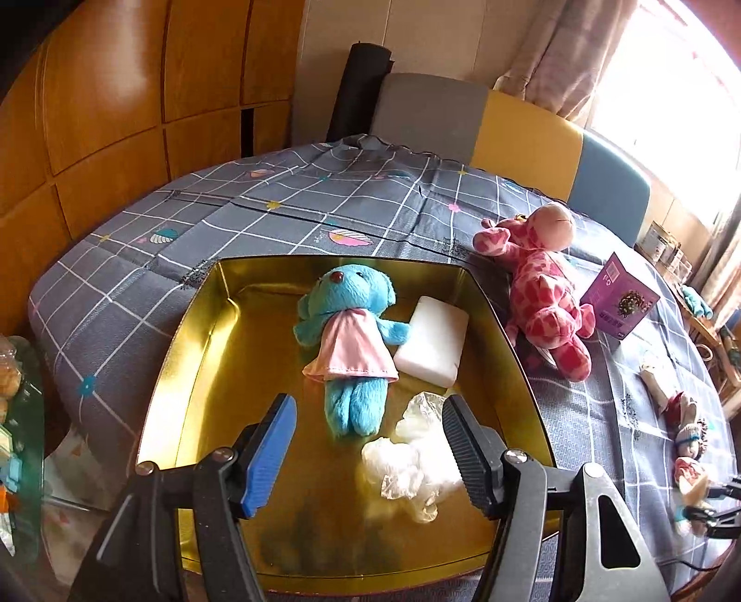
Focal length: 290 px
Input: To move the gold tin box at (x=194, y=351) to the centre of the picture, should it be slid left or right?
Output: Right
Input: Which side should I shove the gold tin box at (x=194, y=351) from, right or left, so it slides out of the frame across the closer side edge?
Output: Right
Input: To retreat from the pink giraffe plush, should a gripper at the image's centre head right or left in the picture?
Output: Left
